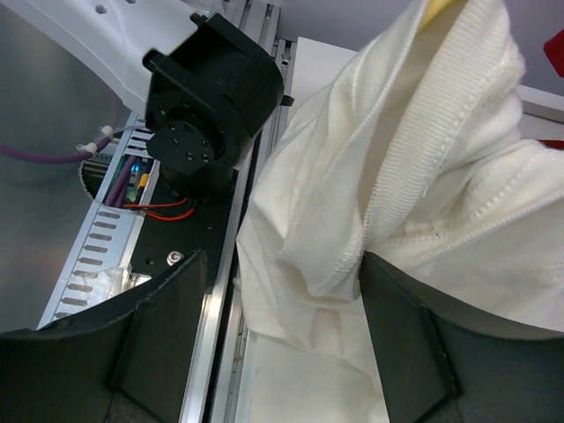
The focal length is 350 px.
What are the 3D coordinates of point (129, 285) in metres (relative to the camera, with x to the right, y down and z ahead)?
(-0.124, 0.056, 0.274)

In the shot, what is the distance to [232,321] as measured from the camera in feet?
0.93

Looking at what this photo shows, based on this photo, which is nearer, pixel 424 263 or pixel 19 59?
pixel 424 263

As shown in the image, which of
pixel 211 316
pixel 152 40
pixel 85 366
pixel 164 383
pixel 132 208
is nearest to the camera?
pixel 85 366

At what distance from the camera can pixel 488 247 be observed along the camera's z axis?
13.4 cm

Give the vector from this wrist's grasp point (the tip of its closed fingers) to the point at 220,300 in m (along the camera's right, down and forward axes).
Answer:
(-0.052, 0.050, 0.135)

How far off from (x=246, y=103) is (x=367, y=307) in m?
0.14

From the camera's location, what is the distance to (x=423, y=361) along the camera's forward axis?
82mm

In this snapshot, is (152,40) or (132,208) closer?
(152,40)

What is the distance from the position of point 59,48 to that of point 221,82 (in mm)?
283

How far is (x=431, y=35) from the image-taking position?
0.358 feet

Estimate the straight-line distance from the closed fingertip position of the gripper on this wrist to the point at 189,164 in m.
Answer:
0.12

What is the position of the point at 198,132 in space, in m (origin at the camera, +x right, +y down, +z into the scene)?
(-0.052, -0.049, 0.205)

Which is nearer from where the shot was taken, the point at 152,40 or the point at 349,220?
the point at 349,220

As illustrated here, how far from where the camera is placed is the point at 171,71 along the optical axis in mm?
196

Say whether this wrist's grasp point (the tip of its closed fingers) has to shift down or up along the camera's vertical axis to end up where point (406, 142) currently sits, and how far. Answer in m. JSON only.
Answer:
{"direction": "up", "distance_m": 0.044}

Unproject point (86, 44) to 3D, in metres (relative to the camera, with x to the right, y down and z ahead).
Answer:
(-0.124, -0.106, 0.213)

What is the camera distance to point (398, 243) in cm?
14.7

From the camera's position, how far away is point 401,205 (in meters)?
0.12

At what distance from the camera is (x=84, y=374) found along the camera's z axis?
0.06 metres

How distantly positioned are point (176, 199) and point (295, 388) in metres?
0.19

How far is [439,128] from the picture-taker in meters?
0.11

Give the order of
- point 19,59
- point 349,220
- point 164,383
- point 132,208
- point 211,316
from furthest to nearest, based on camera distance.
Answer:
point 19,59 > point 132,208 > point 211,316 > point 349,220 > point 164,383

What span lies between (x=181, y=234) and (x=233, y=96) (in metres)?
0.14

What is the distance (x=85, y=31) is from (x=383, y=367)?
24.1 centimetres

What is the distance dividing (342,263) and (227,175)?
0.610ft

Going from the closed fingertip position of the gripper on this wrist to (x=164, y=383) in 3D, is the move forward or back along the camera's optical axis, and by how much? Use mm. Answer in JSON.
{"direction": "back", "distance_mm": 51}
